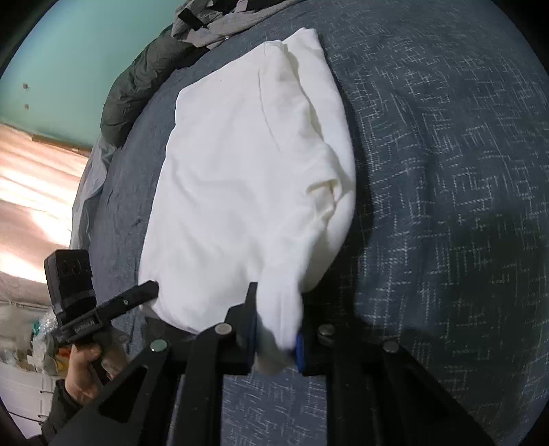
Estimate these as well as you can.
shallower of pixel <286, 185> and pixel <133, 125> = pixel <286, 185>
pixel <434, 256> depth estimate (mm) = 84
pixel <317, 368> camera distance (mm) = 65
sensor-to-pixel <318, 224> distance (mm) = 109
